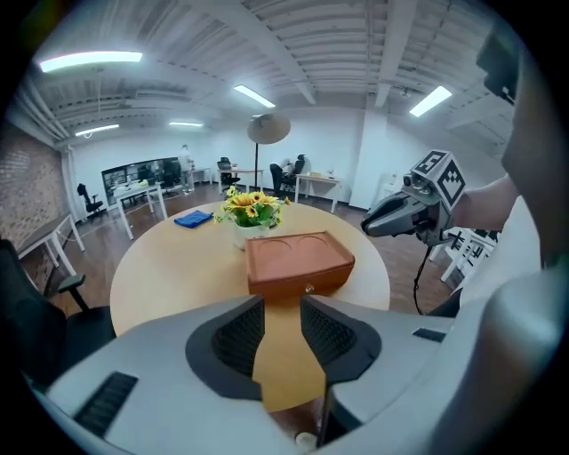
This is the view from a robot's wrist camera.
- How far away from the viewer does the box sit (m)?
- about 0.28 metres
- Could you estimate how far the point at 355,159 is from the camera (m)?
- about 2.83 metres
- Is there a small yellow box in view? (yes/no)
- no
